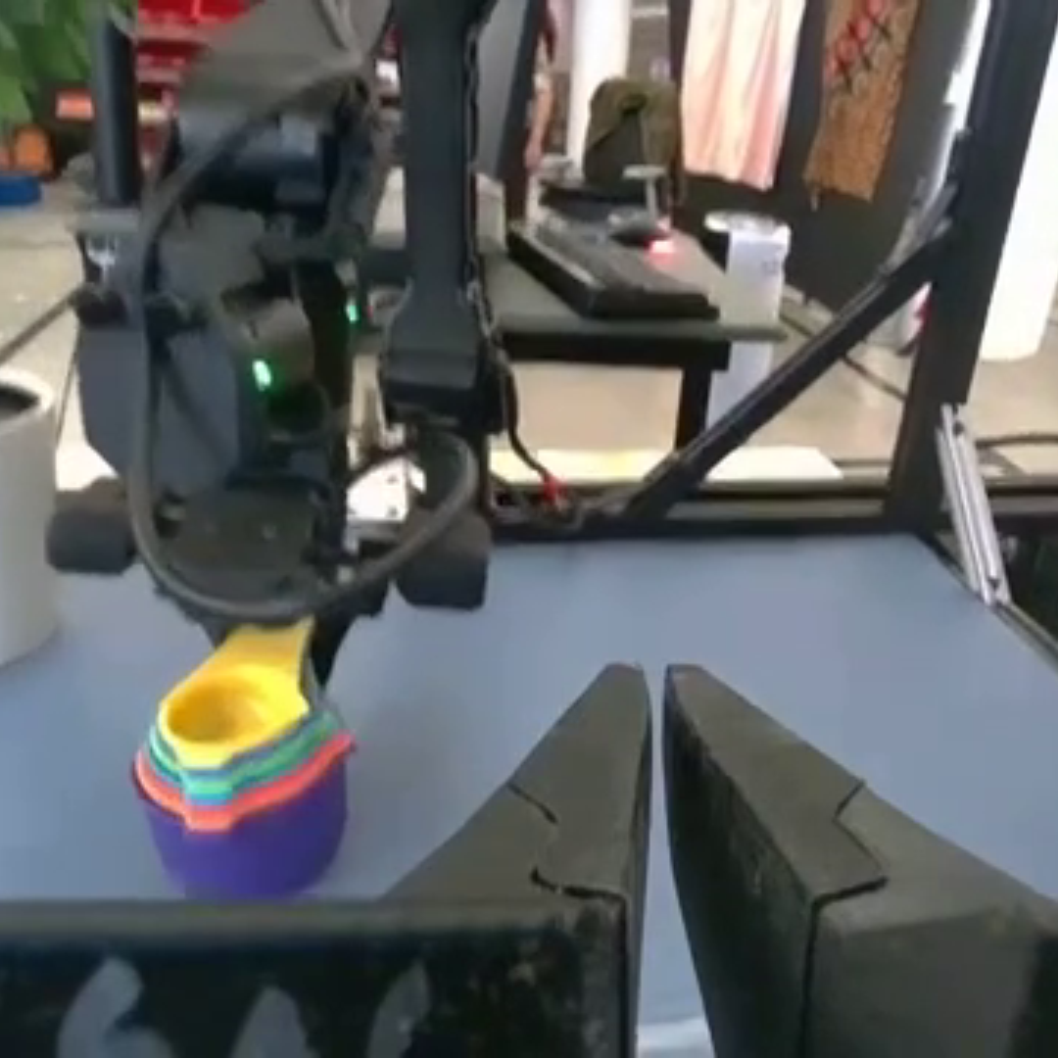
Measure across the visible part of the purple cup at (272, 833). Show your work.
Real span ≈ 7.4 cm
Opposite edges: (159, 850), (345, 823)
Span in pixels = √((345 − 159)² + (850 − 823)²) = 188 px
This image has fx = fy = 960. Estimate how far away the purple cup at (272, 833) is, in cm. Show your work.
Distance from the camera = focal length × real span ÷ span in pixels = 960 × 7.4 ÷ 188 = 37.8 cm
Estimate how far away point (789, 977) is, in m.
0.063
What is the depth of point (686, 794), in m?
0.089
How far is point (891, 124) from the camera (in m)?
3.573
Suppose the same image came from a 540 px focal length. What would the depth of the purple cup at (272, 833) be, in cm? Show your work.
Distance from the camera = focal length × real span ÷ span in pixels = 540 × 7.4 ÷ 188 = 21.3 cm
